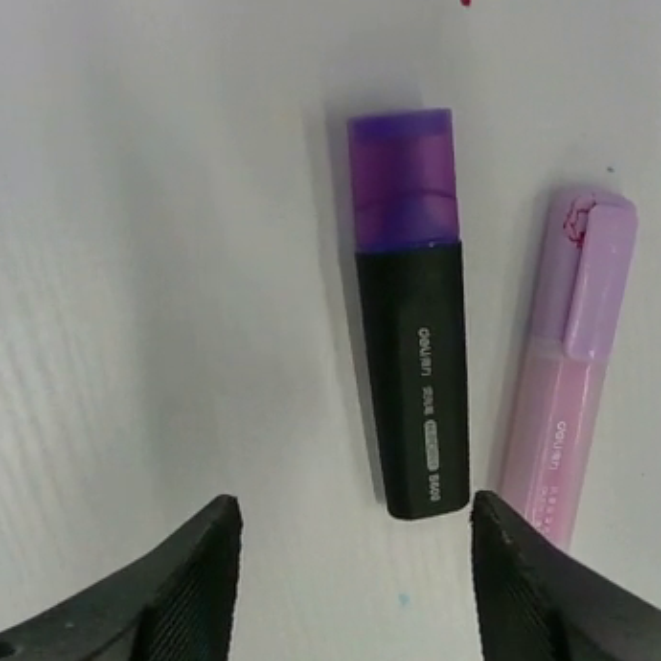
(1) Give the lateral move that would center the gripper on the dark purple cap at pixel (401, 152). I need it in cm. Tell me briefly.
Solution: Maybe 1.2cm to the right.
(2) Is the tool tip left of the stubby purple pen cap at pixel (592, 225)? Yes or no?
Solution: Yes
(3) tcp to the dark purple cap at pixel (401, 152) along the approach axis, how far
I need it in cm. Tell me briefly.
Solution: 8.1cm forward.
(4) By how much should the gripper move forward to bring its tips level with the stubby purple pen cap at pixel (592, 225) (cm)? Tell me briefly.
Solution: 8.0cm from the fingertips.
